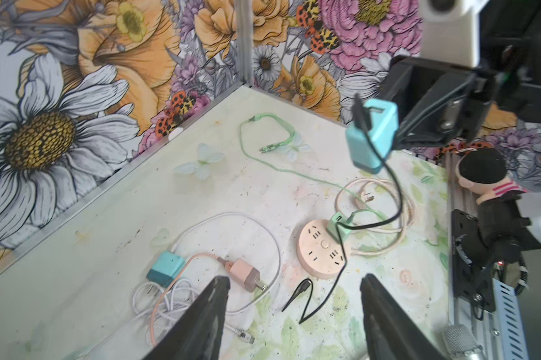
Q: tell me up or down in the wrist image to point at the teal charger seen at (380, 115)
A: up
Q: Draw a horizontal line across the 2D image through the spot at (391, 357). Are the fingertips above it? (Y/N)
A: Y
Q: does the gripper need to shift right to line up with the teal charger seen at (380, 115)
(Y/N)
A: Y
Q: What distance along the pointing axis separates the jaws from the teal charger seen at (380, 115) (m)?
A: 0.104
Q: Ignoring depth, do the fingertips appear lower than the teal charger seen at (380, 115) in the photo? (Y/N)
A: Y
